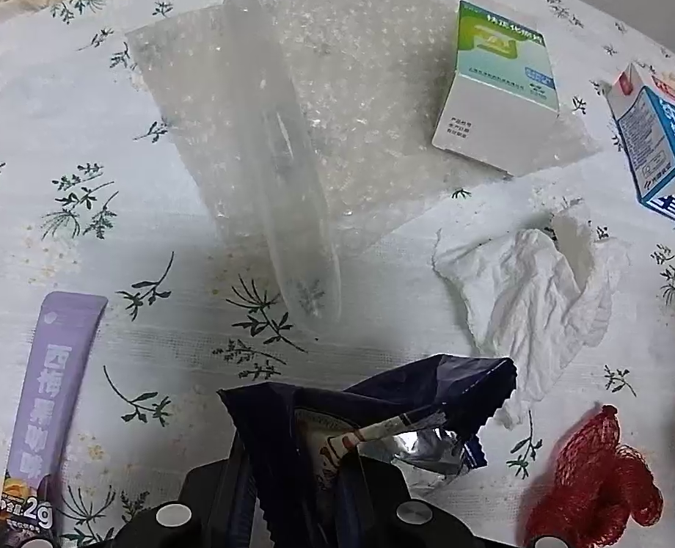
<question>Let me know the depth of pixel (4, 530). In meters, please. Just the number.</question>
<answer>0.107</answer>
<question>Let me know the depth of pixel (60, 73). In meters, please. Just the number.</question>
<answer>0.210</answer>
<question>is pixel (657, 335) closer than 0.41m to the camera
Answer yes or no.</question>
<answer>Yes.</answer>
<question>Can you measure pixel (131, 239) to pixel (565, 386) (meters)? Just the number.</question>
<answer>0.193</answer>
